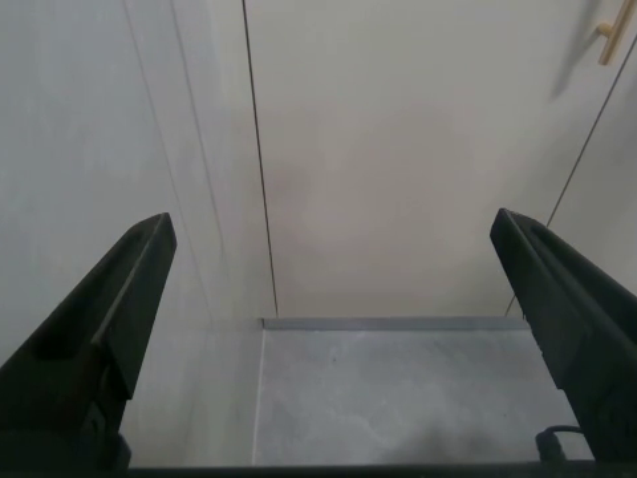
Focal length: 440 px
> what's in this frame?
Two dark gripper fingers in front of a pale cabinet-like panel with a handle at the top right, above a grey floor and beside a whitish surface on the left.
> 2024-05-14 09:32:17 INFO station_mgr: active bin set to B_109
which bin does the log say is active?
The active bin is B_109.
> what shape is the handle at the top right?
a straight, slim bar
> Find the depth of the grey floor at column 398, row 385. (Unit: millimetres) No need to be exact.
The distance from the camera to the grey floor at column 398, row 385 comes out to 771 mm.
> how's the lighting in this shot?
dim and fairly soft
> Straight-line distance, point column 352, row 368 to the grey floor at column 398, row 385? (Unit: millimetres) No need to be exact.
The straight-line distance between point column 352, row 368 and the grey floor at column 398, row 385 is 87 mm.
